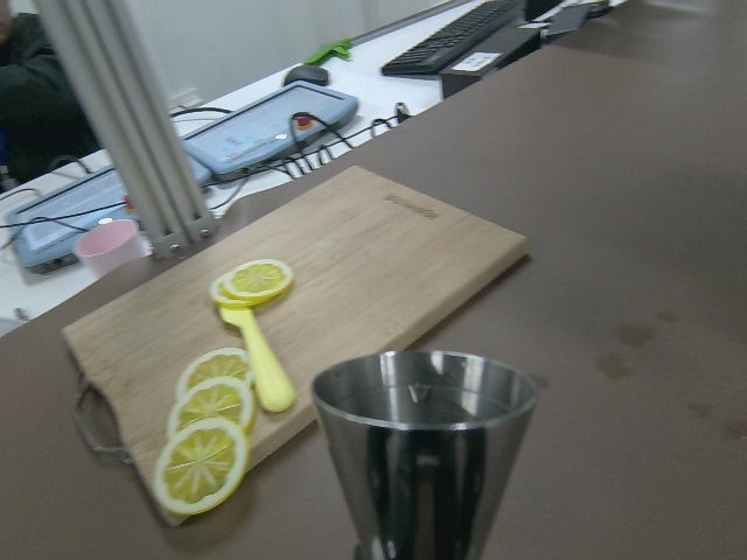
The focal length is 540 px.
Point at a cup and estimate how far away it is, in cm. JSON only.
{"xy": [424, 428], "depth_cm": 9.4}
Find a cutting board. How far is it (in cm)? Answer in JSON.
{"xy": [385, 257], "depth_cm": 46.7}
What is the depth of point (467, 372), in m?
0.13
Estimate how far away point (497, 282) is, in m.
0.44
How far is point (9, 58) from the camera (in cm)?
118.4
